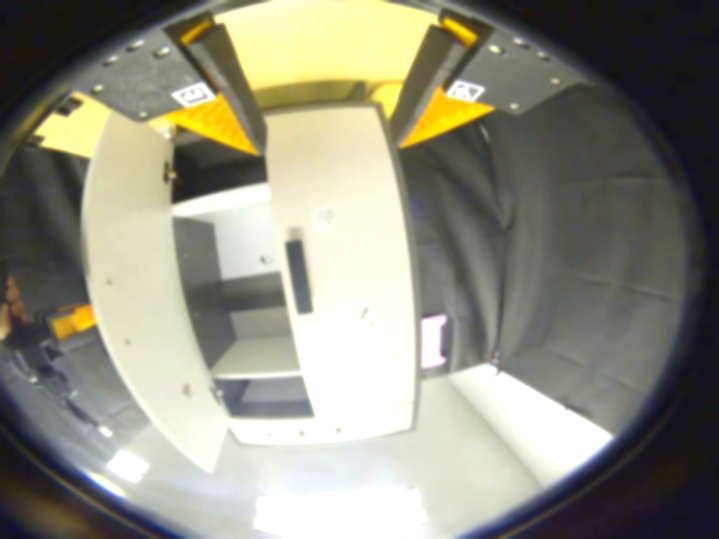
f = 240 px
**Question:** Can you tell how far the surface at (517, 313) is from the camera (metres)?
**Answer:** 1.140

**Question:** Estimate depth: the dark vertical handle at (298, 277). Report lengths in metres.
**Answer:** 0.442

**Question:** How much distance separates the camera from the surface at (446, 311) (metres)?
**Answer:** 1.245

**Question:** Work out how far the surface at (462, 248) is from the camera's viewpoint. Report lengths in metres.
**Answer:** 1.185

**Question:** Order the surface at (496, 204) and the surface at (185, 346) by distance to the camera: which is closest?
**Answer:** surface at (185, 346)

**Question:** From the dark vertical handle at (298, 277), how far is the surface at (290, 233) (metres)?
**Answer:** 0.106

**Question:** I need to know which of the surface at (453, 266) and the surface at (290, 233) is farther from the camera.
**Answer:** surface at (453, 266)

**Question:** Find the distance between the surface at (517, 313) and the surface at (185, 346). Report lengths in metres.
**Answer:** 1.490

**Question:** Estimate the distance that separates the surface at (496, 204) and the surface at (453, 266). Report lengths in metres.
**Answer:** 0.483

